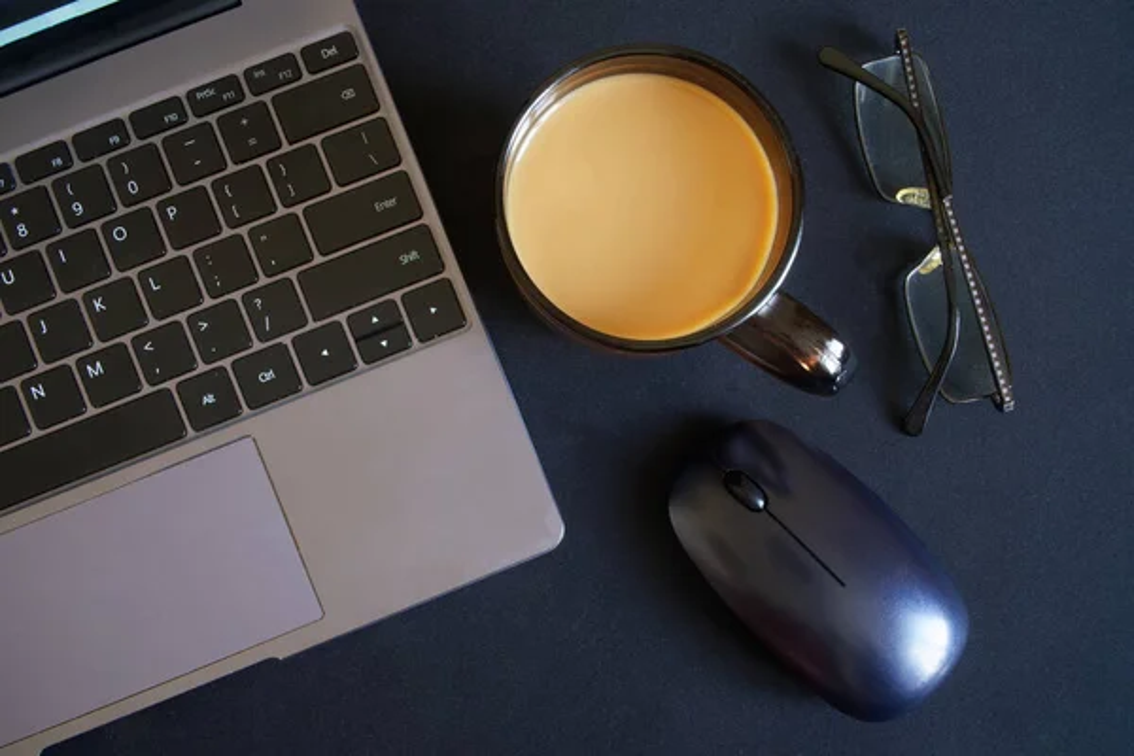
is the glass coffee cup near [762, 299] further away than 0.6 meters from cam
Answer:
no
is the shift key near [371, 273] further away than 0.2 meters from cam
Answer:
yes
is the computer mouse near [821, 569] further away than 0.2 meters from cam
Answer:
yes
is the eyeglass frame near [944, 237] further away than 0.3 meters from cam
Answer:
yes
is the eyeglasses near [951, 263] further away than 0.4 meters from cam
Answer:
yes
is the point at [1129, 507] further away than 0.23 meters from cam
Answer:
yes
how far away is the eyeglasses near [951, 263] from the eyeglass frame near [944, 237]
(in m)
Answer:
Somewhere around 0.009 meters.
